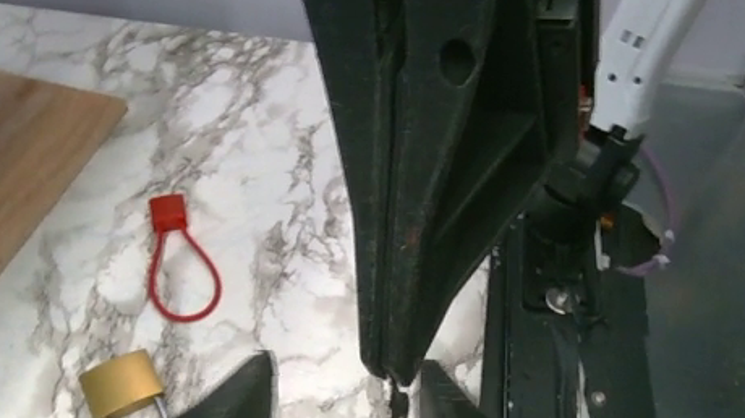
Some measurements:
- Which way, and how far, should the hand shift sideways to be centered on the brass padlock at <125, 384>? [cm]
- Left: 18.9 centimeters.
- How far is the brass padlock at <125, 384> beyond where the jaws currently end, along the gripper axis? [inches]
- 7.4 inches.
